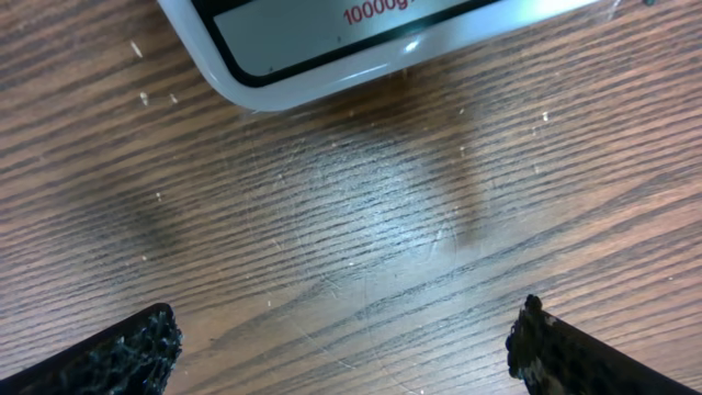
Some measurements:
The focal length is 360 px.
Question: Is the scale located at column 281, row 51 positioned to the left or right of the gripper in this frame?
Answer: Confirmed: left.

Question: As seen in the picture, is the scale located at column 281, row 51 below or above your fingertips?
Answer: In the picture, the scale located at column 281, row 51 is above the fingertips.

